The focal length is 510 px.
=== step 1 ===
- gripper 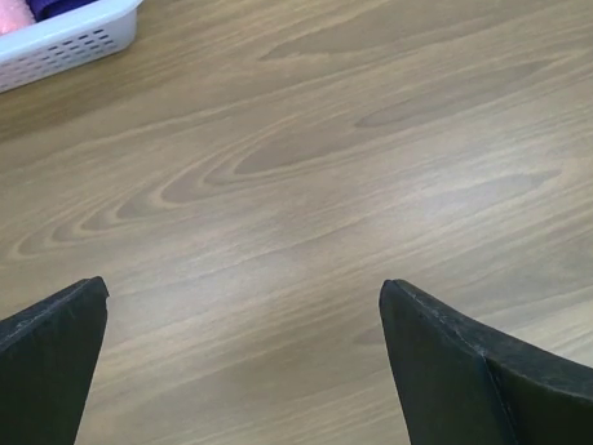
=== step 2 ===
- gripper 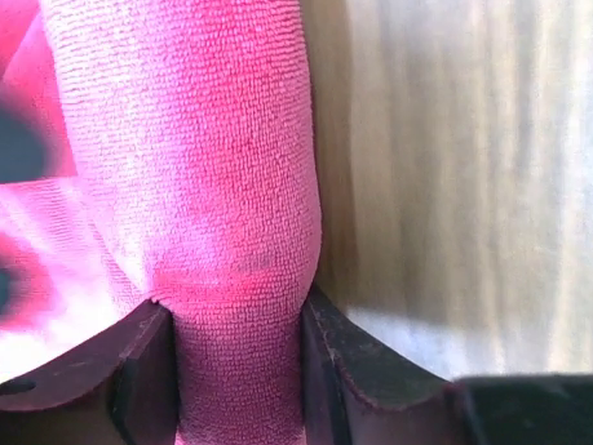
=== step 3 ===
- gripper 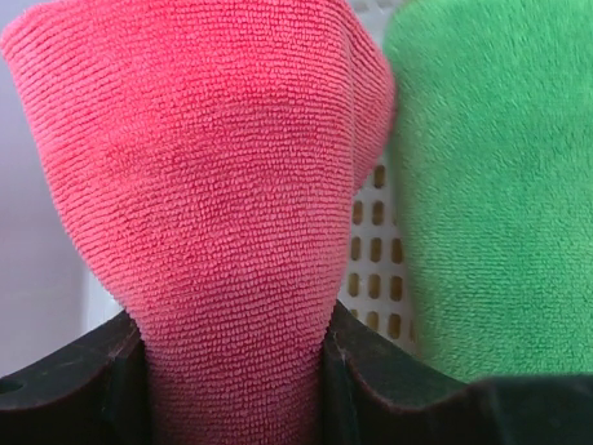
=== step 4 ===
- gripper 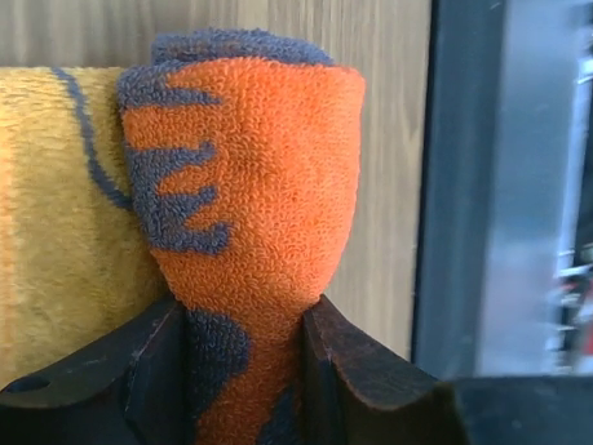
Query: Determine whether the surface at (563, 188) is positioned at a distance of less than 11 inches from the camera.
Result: Nope
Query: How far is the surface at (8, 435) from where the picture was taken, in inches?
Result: 1.7 inches
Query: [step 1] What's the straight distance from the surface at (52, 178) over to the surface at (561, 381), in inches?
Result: 14.5 inches
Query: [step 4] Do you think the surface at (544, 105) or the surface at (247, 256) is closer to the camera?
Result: The surface at (247, 256)
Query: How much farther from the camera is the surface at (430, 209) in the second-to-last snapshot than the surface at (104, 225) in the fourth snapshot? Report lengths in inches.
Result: 1.5 inches
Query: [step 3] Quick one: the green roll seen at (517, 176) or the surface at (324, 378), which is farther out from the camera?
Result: The green roll seen at (517, 176)
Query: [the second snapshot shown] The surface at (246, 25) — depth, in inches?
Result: 4.0 inches
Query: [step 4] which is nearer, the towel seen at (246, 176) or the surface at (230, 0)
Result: The towel seen at (246, 176)
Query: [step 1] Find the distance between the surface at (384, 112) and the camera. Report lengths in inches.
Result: 15.0 inches
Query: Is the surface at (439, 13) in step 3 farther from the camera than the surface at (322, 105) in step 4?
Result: Yep
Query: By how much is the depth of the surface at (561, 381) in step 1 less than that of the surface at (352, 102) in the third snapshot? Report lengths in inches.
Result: 1.0 inches
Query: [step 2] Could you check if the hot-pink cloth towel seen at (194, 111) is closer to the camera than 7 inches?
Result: Yep
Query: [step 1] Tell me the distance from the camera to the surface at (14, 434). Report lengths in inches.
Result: 3.6 inches
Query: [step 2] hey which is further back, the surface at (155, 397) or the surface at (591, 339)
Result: The surface at (591, 339)
